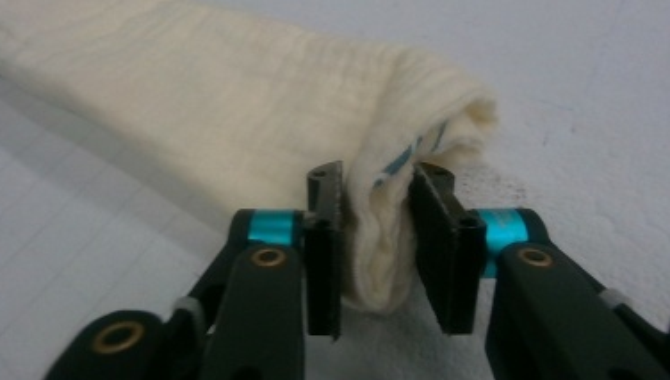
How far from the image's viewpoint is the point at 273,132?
107 mm

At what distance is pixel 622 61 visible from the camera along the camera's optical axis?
0.13 metres

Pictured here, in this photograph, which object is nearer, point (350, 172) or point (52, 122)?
point (350, 172)

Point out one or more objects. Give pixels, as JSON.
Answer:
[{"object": "thin blue thread", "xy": [403, 163]}]

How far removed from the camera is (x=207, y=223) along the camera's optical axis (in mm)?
123

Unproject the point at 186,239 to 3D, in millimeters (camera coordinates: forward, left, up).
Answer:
(122, 47, -16)

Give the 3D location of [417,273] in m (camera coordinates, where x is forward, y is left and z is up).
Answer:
(0.092, -0.020, -0.020)

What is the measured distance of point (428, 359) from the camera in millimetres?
96

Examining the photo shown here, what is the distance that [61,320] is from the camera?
11.5 centimetres

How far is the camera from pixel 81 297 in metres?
0.12

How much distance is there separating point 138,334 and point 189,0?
13.6 centimetres

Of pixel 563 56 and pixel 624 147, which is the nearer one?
pixel 624 147

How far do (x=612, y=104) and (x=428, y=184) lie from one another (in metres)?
0.09

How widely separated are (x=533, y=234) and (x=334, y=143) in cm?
5.2

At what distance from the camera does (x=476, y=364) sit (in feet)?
0.31

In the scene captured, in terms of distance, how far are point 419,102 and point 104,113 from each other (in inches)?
3.64

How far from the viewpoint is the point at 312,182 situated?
0.09 metres

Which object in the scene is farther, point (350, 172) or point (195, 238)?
point (195, 238)
